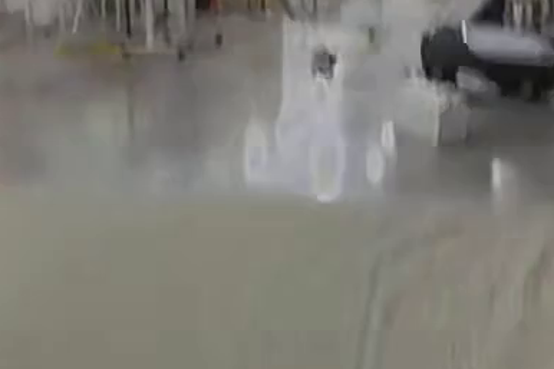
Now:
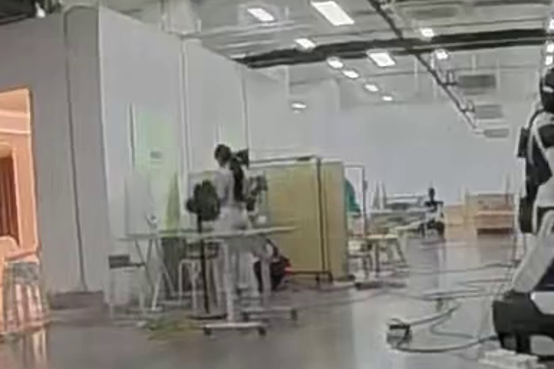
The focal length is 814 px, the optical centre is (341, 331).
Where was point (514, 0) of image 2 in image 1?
out of view
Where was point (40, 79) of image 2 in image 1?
out of view
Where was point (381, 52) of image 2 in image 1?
out of view
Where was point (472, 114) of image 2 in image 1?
out of view
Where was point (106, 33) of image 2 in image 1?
out of view
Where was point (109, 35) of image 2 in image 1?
out of view
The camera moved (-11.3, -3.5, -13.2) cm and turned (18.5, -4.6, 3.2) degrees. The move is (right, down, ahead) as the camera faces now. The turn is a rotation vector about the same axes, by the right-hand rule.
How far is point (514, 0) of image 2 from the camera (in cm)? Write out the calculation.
Same point in image 1: out of view, so can't triangulate
Depth: about 756.7 cm
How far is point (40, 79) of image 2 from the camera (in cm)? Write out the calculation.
Same point in image 1: out of view, so can't triangulate
Depth: about 730.4 cm
